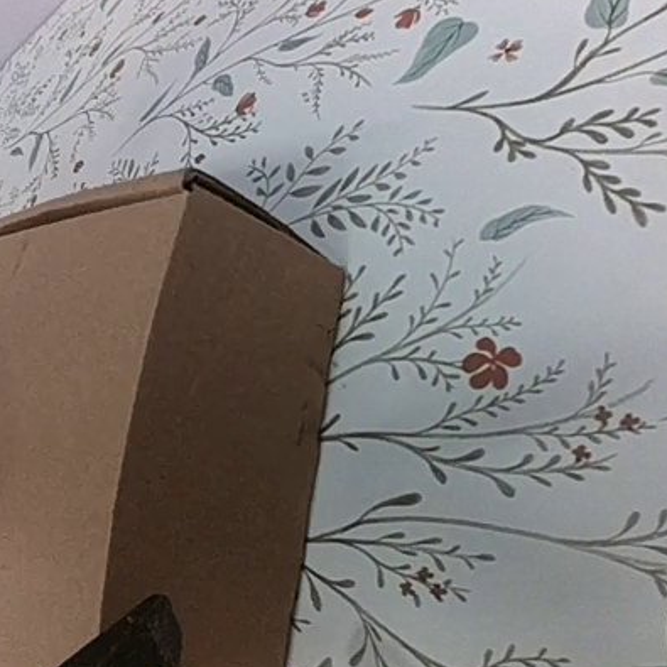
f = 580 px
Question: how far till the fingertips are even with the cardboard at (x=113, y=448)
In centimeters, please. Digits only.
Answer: 2.5

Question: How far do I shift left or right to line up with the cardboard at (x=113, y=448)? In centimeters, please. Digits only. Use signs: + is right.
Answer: -6.5

